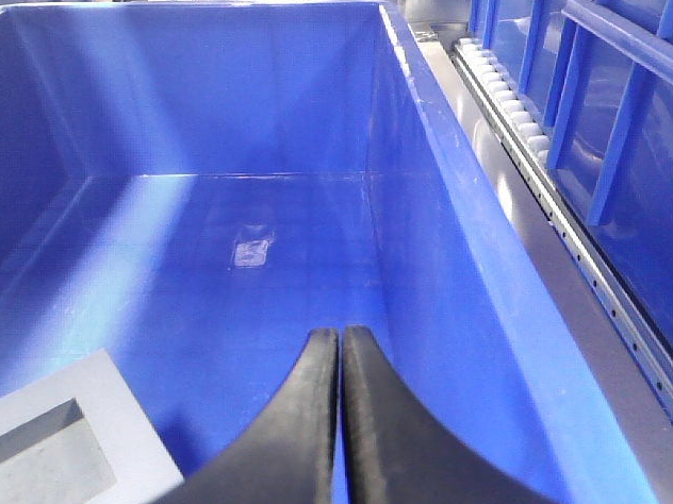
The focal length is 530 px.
### Please compute the straight-line distance between the blue bin at (443, 210) and the spot at (227, 352).
Approximately 20.6 centimeters.

### How far off is the spot at (227, 352) from whoever took this picture?
Approximately 36.1 centimeters.

### I want to know how far the blue bin at (443, 210) is from the camera.
Approximately 21.4 centimeters.

